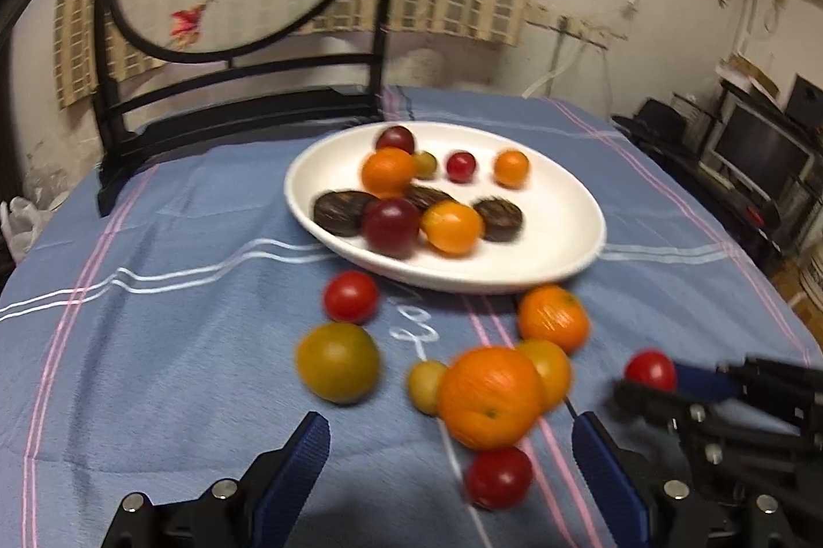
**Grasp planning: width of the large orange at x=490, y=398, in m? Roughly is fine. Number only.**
0.04

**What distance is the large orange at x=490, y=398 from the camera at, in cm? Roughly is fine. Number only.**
13

